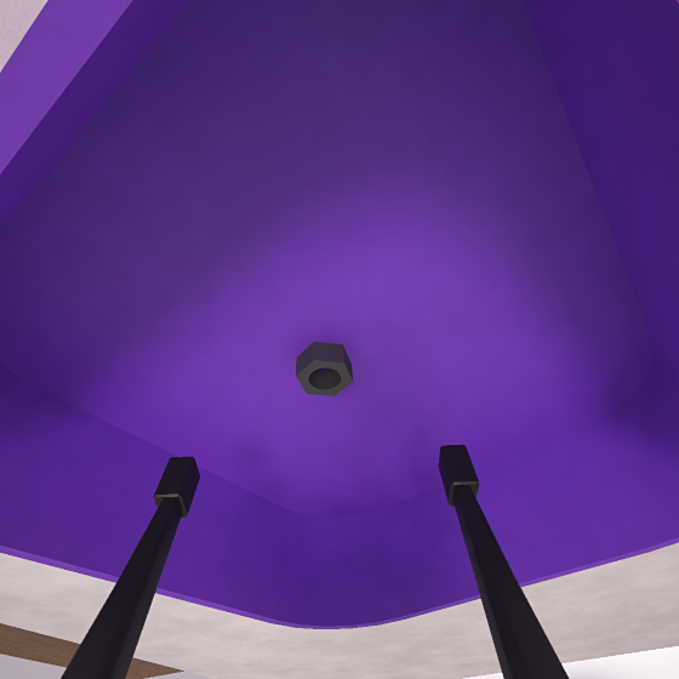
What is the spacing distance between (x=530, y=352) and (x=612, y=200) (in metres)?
0.071

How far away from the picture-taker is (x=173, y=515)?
0.116m

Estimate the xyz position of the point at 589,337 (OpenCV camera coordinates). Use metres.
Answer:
(0.100, -0.001, 0.171)

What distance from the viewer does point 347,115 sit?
11.1cm

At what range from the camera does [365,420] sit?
0.655 ft

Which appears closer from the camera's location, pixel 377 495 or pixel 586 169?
pixel 586 169

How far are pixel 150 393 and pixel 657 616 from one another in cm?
60.7

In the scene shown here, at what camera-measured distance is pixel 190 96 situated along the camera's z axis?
0.348 ft

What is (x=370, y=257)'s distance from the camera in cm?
14.0

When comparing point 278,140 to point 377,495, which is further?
point 377,495

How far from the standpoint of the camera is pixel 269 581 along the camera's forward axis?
0.716ft

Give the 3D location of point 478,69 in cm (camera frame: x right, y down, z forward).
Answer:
(3.4, -6.6, 10.6)

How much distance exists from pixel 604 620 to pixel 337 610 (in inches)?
16.83

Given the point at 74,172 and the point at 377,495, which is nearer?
the point at 74,172

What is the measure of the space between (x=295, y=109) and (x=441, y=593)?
219 millimetres

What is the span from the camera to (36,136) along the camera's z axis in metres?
0.062

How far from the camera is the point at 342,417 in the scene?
0.648 feet

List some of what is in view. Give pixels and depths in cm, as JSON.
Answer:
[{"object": "bin", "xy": [364, 233], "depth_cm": 13.4}, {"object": "nut", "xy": [327, 377], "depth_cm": 17.2}]
